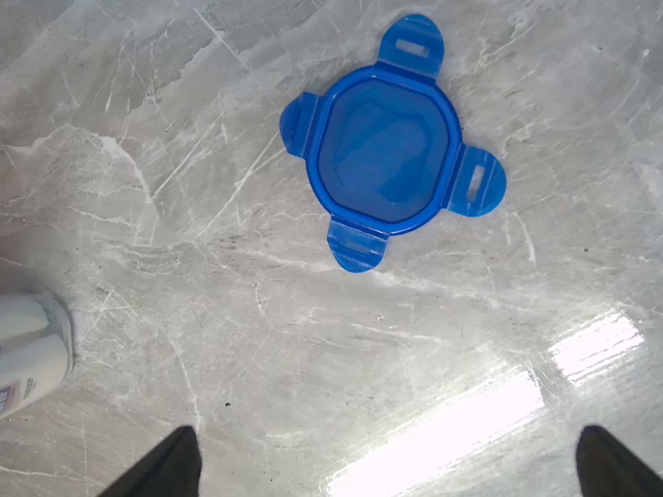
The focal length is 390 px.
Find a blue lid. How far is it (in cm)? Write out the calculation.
Location: (374, 134)
Endpoints: (309, 178), (455, 111)
Span in pixels = sqrt((455 - 309)**2 + (178 - 111)**2) = 161 px
Physical span ~ 8.6 cm
Distance from the camera = focal length * physical span / span in pixels = 390 * 8.6 / 161 = 20.8 cm
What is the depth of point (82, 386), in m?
0.28
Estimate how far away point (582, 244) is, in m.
0.20
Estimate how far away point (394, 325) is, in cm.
22.7
